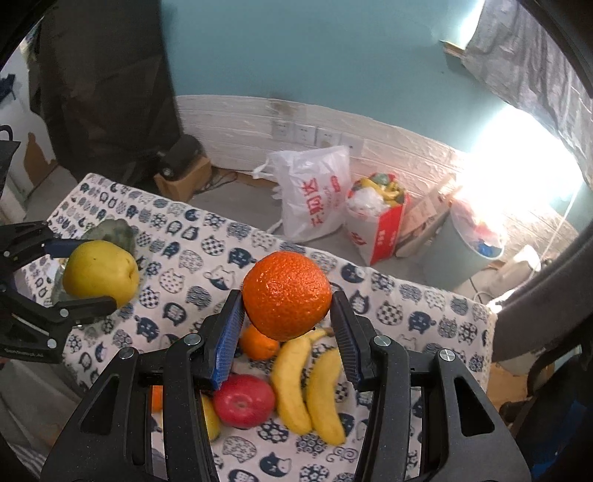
Pixel (248, 260) appears at a camera distance of 14.2 inches.
Pixel (317, 114) has a depth from the camera of 26.7 inches.
The camera sees pixel (284, 75) at a depth of 24.0 inches.
The z-distance from the camera to pixel (188, 68) is 26.7 inches.
Along the camera's viewing axis, pixel (218, 345) is 2.8 inches out.
The straight-line distance between pixel (284, 75) and pixel (317, 114) is 6.9 inches.
Of the two, pixel (355, 310) and pixel (406, 279), the farther is pixel (406, 279).
